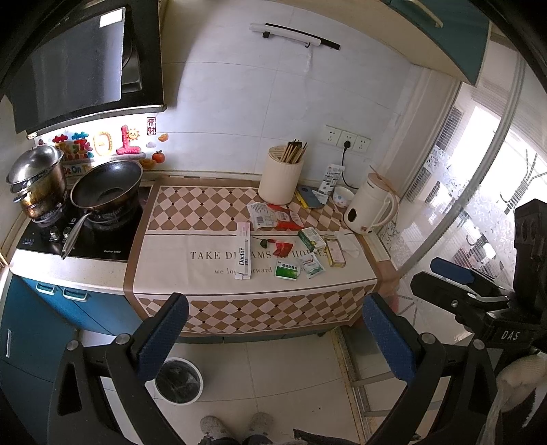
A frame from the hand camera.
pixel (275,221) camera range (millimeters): 806
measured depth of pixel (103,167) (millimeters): 613
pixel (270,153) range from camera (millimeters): 780
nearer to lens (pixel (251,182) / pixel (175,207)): pixel (175,207)
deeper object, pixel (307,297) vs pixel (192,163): pixel (192,163)
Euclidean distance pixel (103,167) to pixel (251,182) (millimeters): 688
